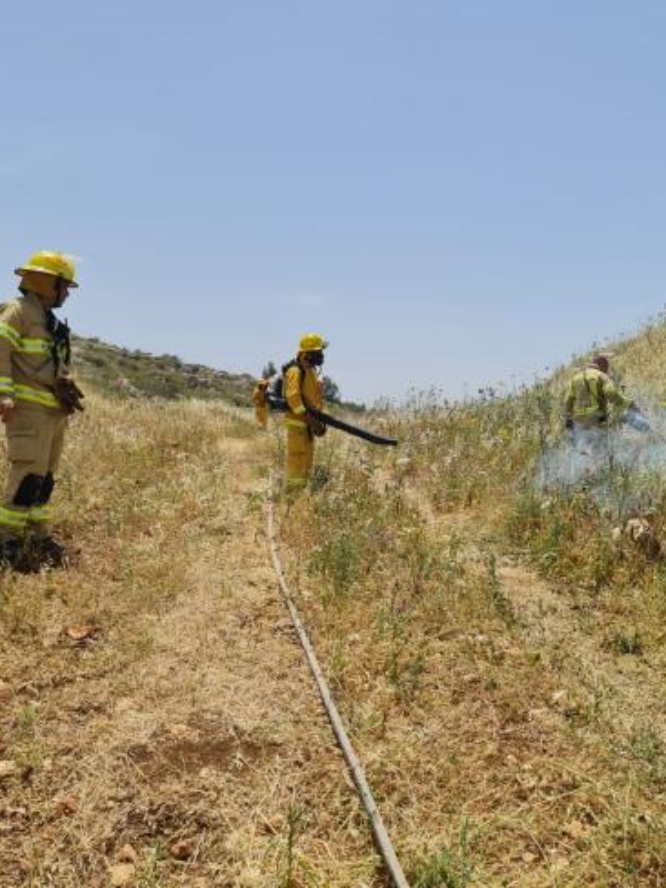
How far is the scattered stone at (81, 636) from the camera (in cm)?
433.8
